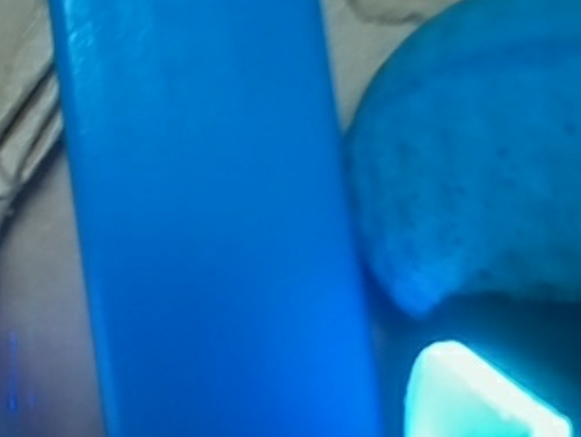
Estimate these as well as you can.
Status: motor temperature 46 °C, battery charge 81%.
**Question:** From this vantage point, how far off is point (4, 334)? (in cm)
**Answer:** Point (4, 334) is at a depth of 7.1 centimeters.

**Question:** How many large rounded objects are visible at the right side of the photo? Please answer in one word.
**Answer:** One

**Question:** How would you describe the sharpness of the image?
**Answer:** Soft and slightly blurred

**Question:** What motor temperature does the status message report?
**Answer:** The reported motor temperature is 46 °C.

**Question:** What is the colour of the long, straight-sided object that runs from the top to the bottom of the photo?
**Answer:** The long, straight-sided object is blue.

**Question:** I'd like the distance from the camera to the blue block near (197, 186). (in cm)
**Answer:** The range from the camera to the blue block near (197, 186) is 5.8 centimeters.

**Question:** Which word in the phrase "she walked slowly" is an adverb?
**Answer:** The adverb in the phrase is "slowly".

**Question:** Camera distance of point (76, 350)? (in cm)
**Answer:** The image puts point (76, 350) at a depth of 7.3 centimeters.

